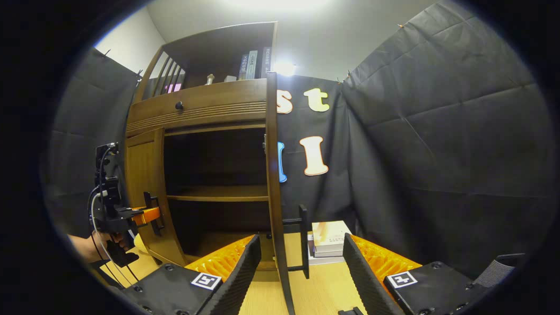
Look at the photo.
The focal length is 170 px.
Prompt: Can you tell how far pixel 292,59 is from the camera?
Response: I'd estimate 140.4 centimetres.

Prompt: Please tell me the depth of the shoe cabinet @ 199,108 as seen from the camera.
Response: 43.3 centimetres or so.

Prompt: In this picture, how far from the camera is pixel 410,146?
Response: Pixel 410,146 sits about 57.2 centimetres away.

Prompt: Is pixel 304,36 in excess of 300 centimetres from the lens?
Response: nope

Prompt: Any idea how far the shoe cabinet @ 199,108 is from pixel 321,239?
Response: Estimated: 67.3 centimetres.

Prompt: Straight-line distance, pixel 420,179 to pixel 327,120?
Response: That's roughly 87.4 centimetres.

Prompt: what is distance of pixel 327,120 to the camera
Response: Depth: 125.0 centimetres.

